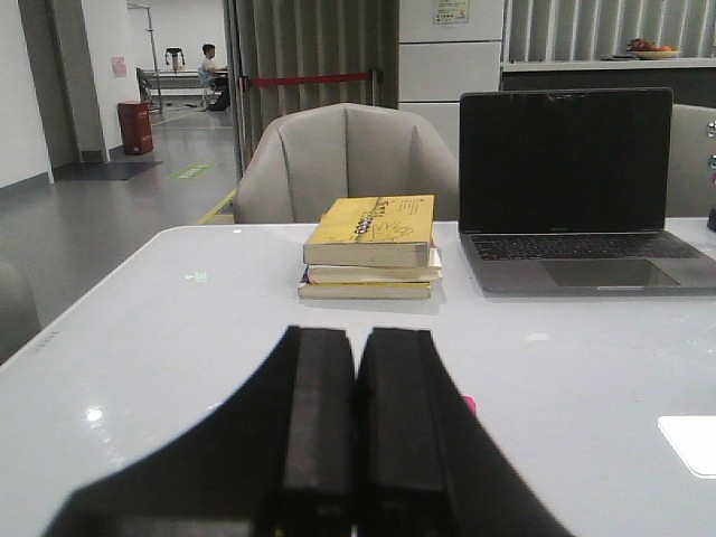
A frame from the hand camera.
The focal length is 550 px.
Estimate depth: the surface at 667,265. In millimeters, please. 681
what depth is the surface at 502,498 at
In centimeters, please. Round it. 7
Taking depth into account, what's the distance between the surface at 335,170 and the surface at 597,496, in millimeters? 914
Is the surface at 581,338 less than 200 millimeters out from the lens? no
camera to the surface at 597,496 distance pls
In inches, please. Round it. 14
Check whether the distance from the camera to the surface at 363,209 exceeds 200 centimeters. no
